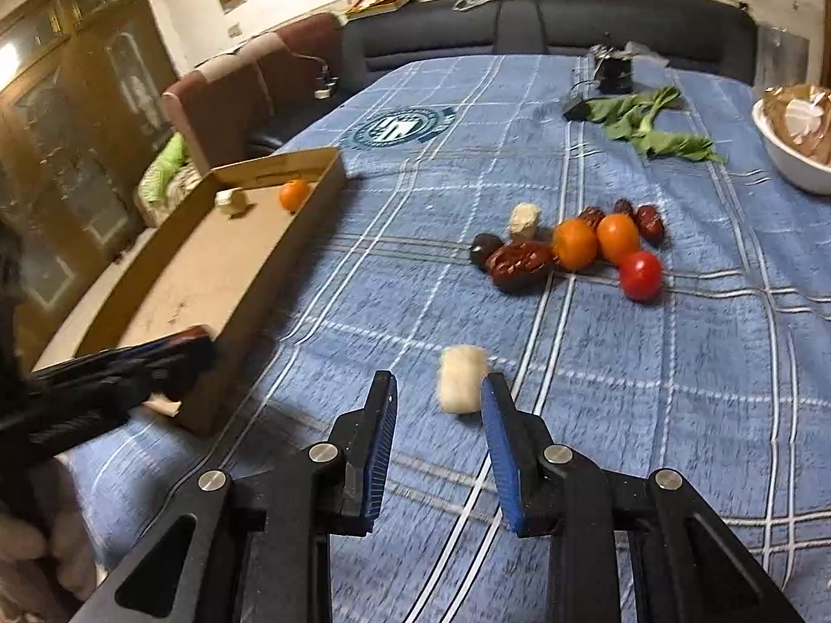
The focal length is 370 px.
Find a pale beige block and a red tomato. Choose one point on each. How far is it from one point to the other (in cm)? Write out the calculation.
Pale beige block: at (460, 378), depth ≈ 17.9 cm
Red tomato: at (641, 275), depth ≈ 19.1 cm
Offset in the image plane ≈ 11.8 cm
Depth offset = 19.1 − 17.9 = 1.2 cm
Distance = √(offset in the image plane² + depth offset²) = √(11.8² + 1.2²) = 11.9 cm
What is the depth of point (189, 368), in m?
0.15
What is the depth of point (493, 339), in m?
0.21
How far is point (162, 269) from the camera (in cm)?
34.0
